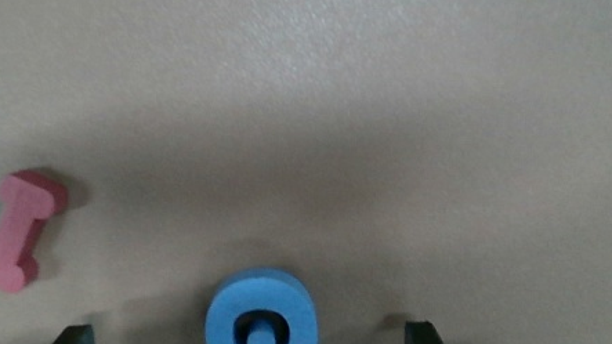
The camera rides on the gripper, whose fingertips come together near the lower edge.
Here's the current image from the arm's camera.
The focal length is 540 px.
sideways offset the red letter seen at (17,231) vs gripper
Left 2.5 inches.
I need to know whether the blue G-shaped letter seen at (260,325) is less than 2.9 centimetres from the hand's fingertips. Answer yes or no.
Yes.
